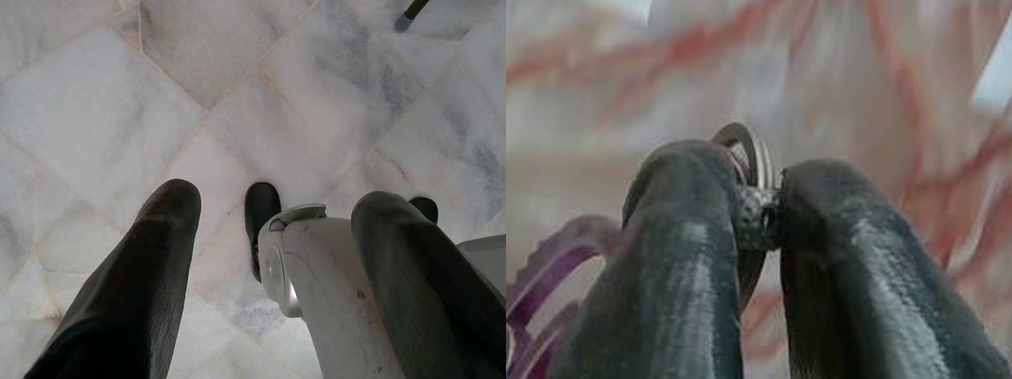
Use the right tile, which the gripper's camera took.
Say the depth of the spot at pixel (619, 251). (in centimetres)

about 7.2 centimetres

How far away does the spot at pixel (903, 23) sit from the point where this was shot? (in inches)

about 12.9 inches

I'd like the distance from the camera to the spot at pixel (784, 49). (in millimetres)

about 295 millimetres

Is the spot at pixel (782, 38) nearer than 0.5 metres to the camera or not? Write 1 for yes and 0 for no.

1

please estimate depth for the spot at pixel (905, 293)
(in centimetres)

about 6.8 centimetres

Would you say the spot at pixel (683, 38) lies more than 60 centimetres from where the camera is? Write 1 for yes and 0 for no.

0

